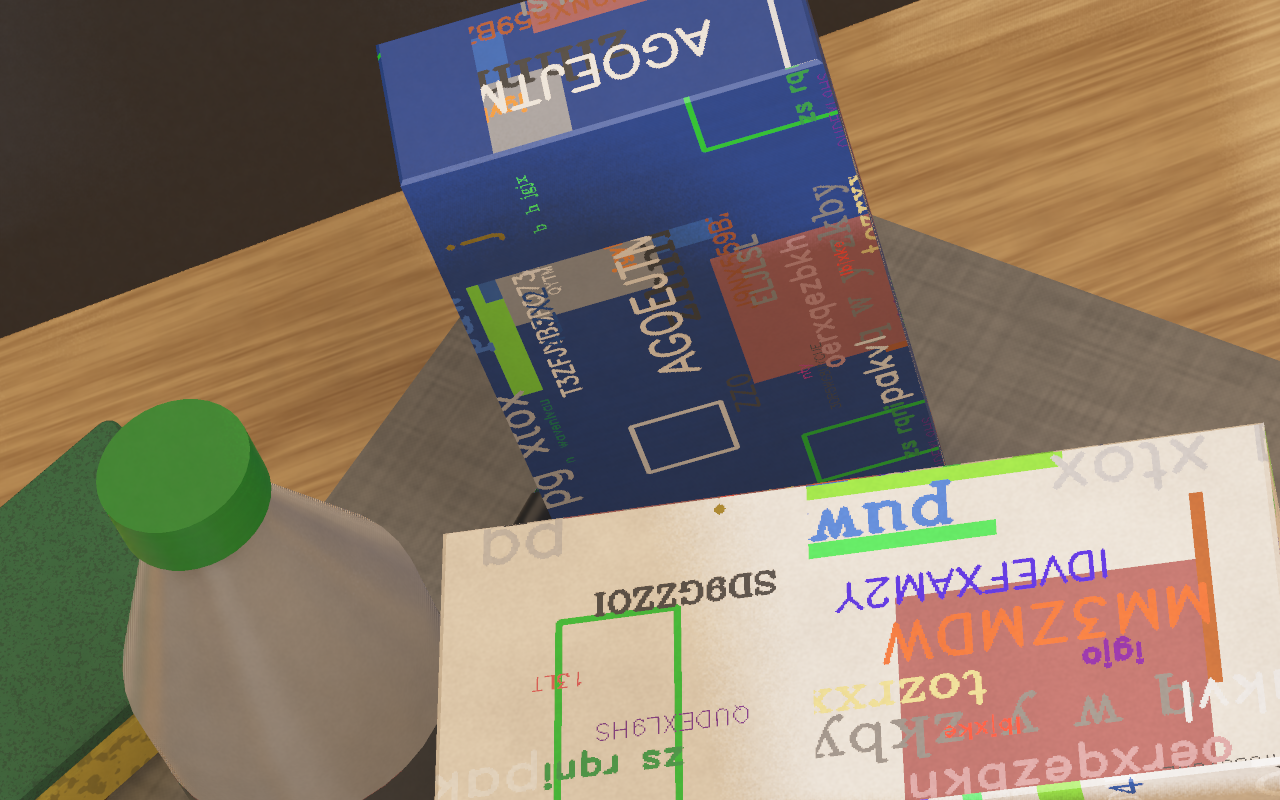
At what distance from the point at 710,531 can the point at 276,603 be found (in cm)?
12.8

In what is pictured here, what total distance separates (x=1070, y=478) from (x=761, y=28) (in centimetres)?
17.7

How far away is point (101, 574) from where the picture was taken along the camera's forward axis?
0.923 m

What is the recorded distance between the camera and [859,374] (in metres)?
0.837

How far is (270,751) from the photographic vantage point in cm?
73.8

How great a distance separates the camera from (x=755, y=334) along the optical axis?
0.820 m

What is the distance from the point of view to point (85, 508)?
936 mm

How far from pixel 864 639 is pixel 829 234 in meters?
0.203

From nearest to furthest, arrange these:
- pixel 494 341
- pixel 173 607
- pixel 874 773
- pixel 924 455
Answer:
1. pixel 874 773
2. pixel 173 607
3. pixel 494 341
4. pixel 924 455

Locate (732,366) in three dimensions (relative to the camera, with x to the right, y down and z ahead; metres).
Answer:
(0.020, -0.007, 0.827)

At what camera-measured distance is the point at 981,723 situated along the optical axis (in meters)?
0.594

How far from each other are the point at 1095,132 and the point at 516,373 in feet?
0.699

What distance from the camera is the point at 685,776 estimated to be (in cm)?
60.1

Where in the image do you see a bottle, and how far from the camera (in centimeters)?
(266, 623), 72.6 centimeters

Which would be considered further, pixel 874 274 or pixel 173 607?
pixel 874 274

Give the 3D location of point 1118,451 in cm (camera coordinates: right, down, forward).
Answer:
(7.7, 0.8, 61.7)

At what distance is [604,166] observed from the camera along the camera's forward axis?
76.9cm

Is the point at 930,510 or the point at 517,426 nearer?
the point at 930,510
